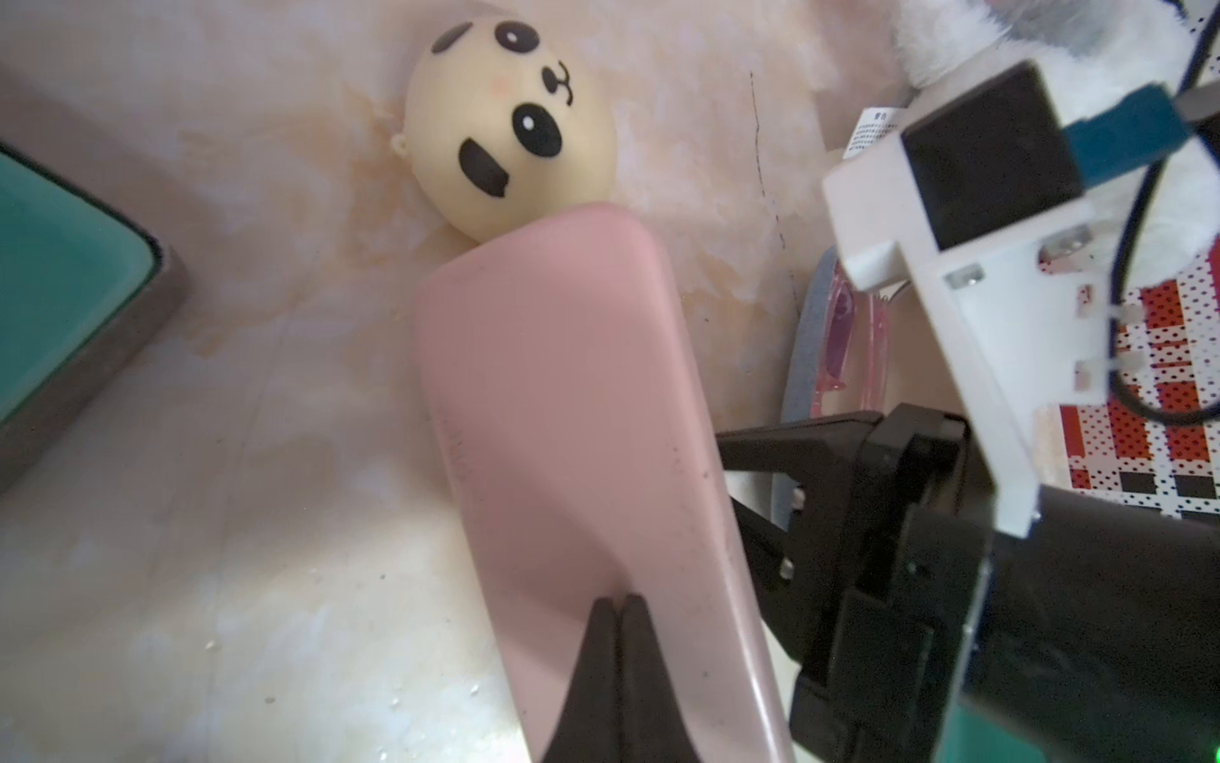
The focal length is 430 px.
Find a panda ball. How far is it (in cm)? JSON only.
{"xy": [506, 141], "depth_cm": 11.9}
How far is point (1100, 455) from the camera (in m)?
0.434
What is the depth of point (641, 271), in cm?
8.5
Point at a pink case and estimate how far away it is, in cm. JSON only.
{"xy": [556, 358], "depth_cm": 9.1}
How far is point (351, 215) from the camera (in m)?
0.134
